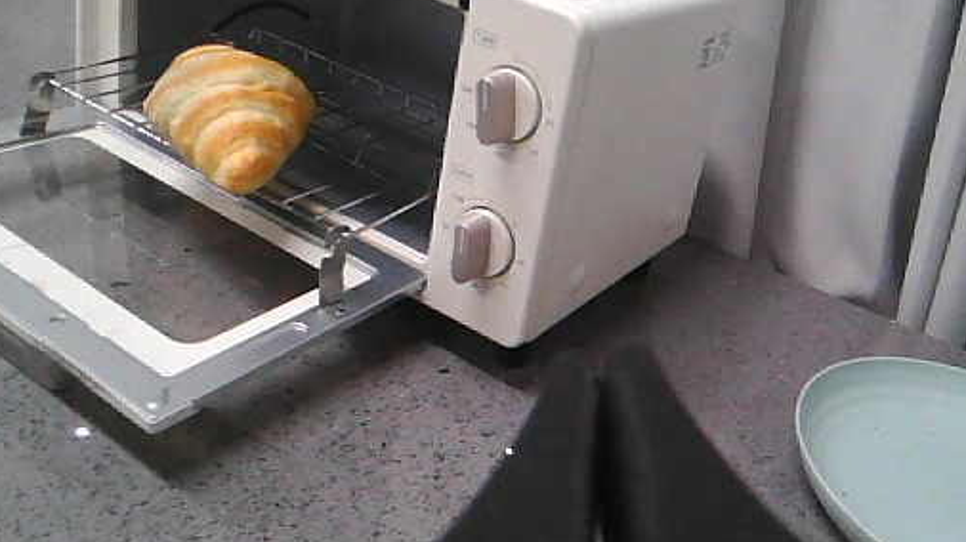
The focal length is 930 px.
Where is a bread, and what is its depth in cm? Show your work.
Location: (228, 105)
Opposite edges: (170, 64), (289, 154)
Span in pixels = sqrt((289 - 170)^2 + (154 - 64)^2) = 149 px
True span ≈ 8.4 cm
Depth = focal length * true span / span in pixels = 930 * 8.4 / 149 = 52.4 cm
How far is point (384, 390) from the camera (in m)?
0.47
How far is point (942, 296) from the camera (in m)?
0.66
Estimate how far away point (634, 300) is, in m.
0.61
